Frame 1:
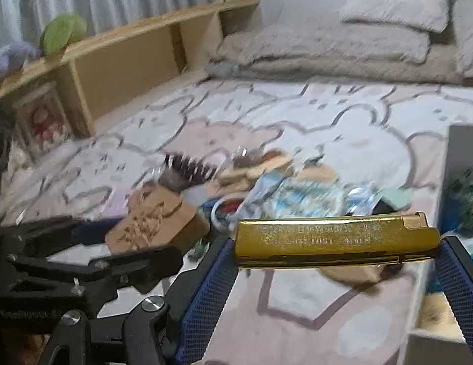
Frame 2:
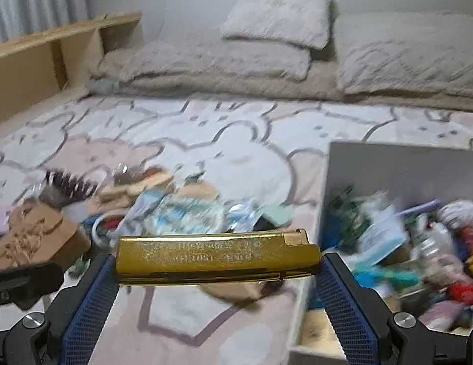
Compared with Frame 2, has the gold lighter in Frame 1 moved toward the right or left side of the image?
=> right
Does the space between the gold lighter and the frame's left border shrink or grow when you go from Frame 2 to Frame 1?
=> grow
